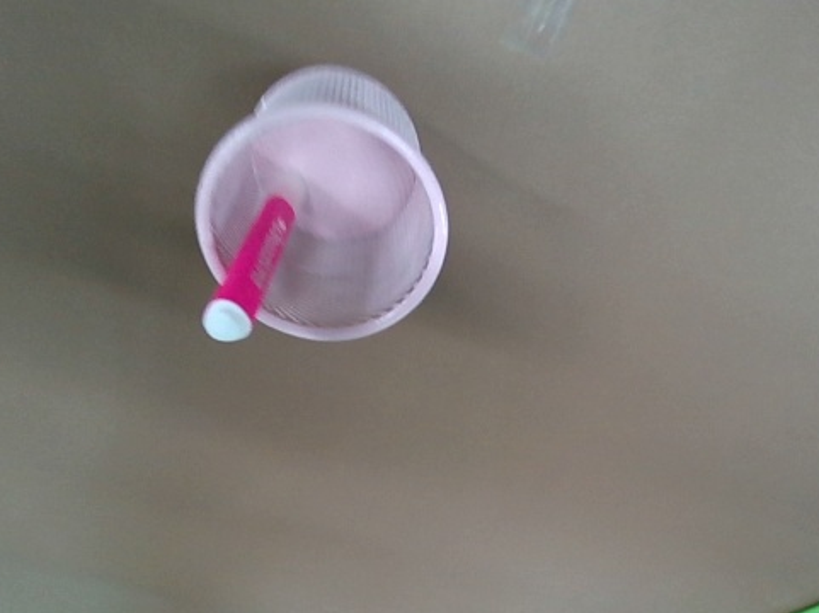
need width of the pink cup
Answer:
I'd put it at 88 millimeters.
what is distance of the pink marker to the camera
Answer:
Approximately 240 millimeters.
how far away is the pink cup from the camera in this shot
Answer:
It's about 313 millimeters away.
